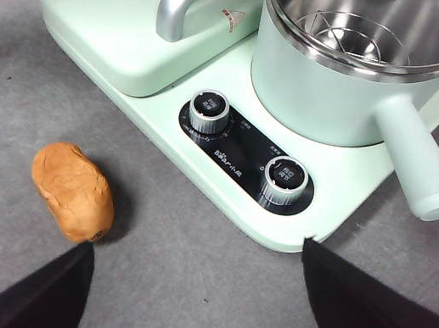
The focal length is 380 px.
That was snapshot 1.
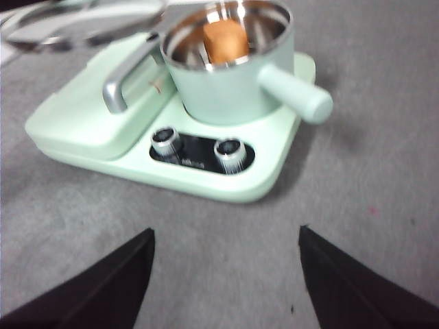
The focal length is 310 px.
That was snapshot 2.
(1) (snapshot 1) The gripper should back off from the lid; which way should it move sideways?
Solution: left
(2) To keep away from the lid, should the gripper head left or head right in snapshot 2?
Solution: right
